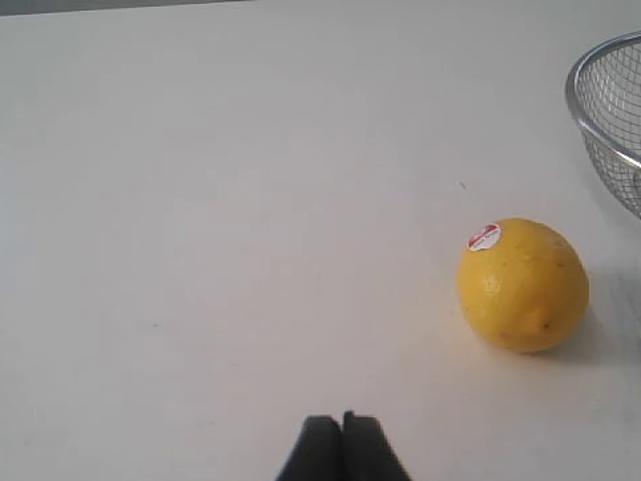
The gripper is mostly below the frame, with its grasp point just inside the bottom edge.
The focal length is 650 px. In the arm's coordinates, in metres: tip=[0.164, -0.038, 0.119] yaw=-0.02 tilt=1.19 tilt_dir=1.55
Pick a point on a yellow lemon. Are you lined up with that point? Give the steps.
Yellow lemon: at (523, 283)
Where the gripper would land if lowered vertically: below the picture
Gap right in the picture ≈ 0.077 m
Gap up in the picture ≈ 0.132 m
Picture right, in the arm's axes = (cos(yaw), sin(yaw)) = (cos(-0.02), sin(-0.02)) = (1.000, -0.020)
Picture up, in the arm's axes = (-sin(yaw), cos(yaw)) = (0.020, 1.000)
Move = gap right × picture right + gap up × picture up = 0.077 × (1.000, -0.020) + 0.132 × (0.020, 1.000) = (0.080, 0.130) m
Goal = tip + move = (0.164, -0.038) + (0.080, 0.130) = (0.244, 0.092) m
Distance to move = √(0.080² + 0.130²) = 0.153 m
Lined up (within 0.02 m)? 0.153 ≥ 0.02, so no
